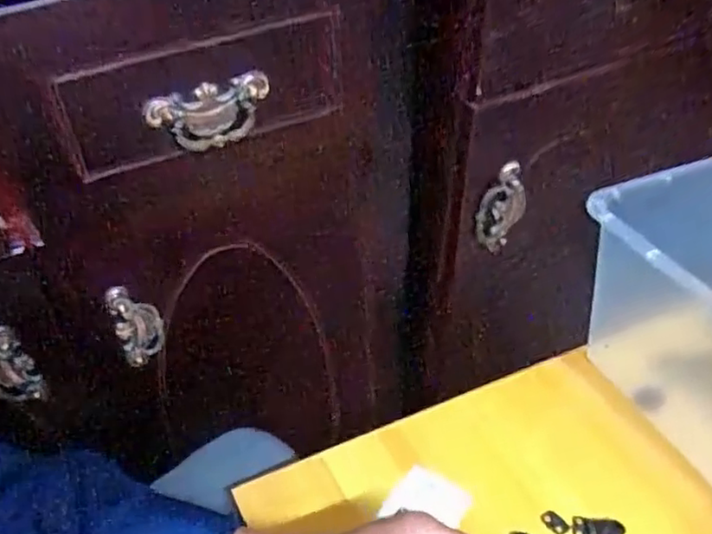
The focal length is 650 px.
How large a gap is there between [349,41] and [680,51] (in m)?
0.32

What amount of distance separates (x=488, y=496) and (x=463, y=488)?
0.72 inches

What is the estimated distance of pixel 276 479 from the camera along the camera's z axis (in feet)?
1.54

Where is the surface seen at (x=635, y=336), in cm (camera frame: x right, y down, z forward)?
(23.5, 6.4, 57.2)

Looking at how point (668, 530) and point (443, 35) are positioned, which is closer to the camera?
point (668, 530)

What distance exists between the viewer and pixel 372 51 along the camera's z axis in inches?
19.67

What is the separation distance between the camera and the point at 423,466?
0.48 meters

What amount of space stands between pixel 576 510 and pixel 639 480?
0.166 feet

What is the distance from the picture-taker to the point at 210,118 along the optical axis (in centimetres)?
46.9

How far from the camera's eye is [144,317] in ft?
1.83

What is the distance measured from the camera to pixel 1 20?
39.2 cm

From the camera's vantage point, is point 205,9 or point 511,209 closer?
point 205,9

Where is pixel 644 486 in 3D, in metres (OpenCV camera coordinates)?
(0.199, 0.155, 0.451)

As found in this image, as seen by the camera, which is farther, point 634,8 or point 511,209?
point 511,209

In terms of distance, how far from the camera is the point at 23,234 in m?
0.48

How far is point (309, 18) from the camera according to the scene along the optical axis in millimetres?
464

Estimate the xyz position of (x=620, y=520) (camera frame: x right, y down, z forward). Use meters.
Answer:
(0.178, 0.174, 0.435)

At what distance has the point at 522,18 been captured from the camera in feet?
1.78

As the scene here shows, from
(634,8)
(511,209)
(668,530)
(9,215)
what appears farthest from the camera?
(511,209)

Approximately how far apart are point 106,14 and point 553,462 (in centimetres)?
42.2

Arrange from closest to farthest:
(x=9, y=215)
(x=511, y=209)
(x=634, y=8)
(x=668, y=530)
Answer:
1. (x=668, y=530)
2. (x=9, y=215)
3. (x=634, y=8)
4. (x=511, y=209)

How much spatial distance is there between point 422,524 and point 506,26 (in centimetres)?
38.4

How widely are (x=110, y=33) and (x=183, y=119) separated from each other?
6.9 centimetres
